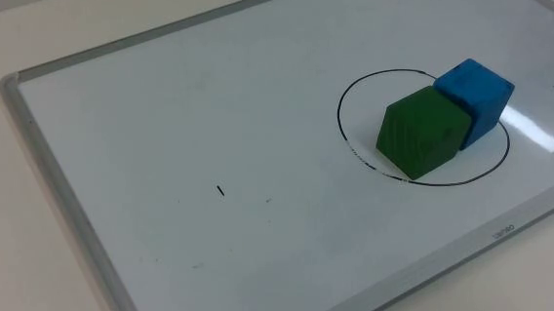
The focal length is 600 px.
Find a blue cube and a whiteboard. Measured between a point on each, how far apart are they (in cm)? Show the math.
Blue cube: pixel (477, 97), depth: about 50.3 cm
Whiteboard: pixel (222, 109), depth: about 57.0 cm
Offset across the image: about 21.5 cm
Depth offset = 57.0 - 50.3 = 6.7 cm
Total distance = sqrt(offset across the image^2 + depth offset^2) = sqrt(21.5^2 + 6.7^2) = 22.5 cm
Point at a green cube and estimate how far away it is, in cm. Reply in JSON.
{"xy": [424, 132], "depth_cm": 47.8}
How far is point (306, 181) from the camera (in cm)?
51.0
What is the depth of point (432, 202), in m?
0.497
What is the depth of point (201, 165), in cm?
52.3
